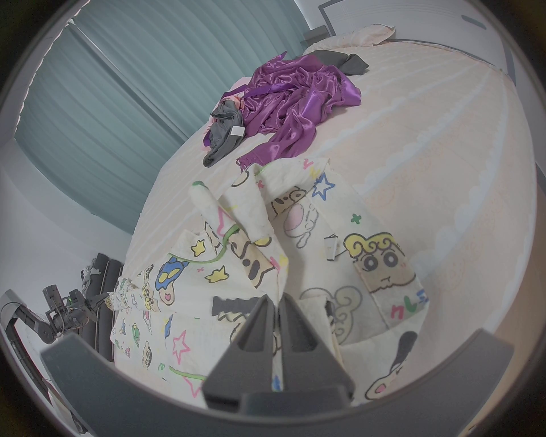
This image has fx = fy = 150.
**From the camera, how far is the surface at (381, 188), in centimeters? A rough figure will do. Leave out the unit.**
11

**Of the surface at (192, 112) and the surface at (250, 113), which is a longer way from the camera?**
surface at (192, 112)

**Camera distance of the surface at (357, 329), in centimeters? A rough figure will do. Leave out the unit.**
7

